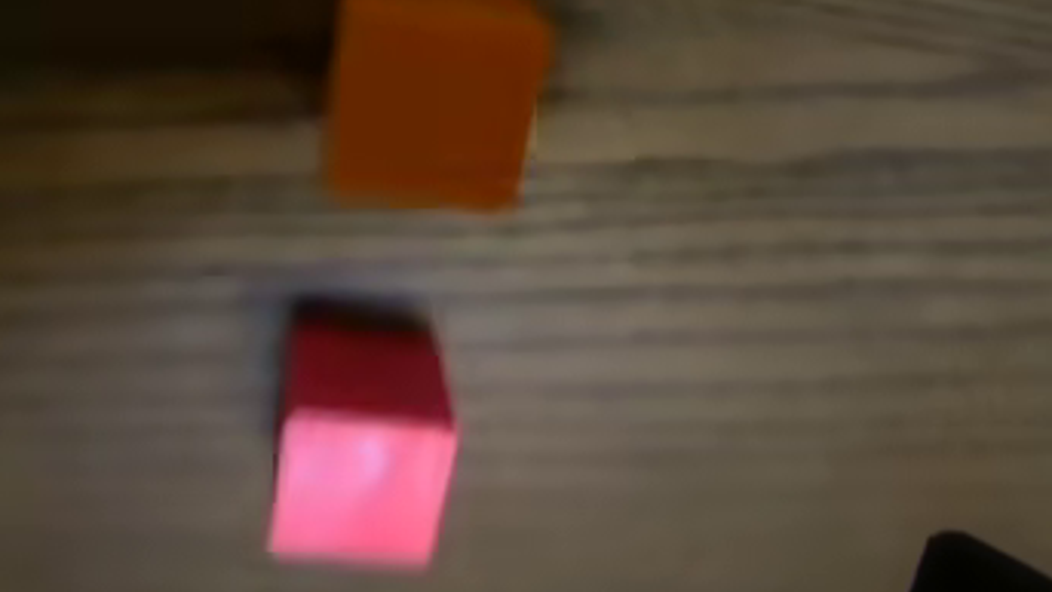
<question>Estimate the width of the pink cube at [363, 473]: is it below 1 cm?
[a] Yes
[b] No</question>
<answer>b</answer>
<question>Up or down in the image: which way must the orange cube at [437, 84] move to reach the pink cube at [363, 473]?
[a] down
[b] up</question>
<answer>a</answer>
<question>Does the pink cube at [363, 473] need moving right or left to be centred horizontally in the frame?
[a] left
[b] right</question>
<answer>b</answer>
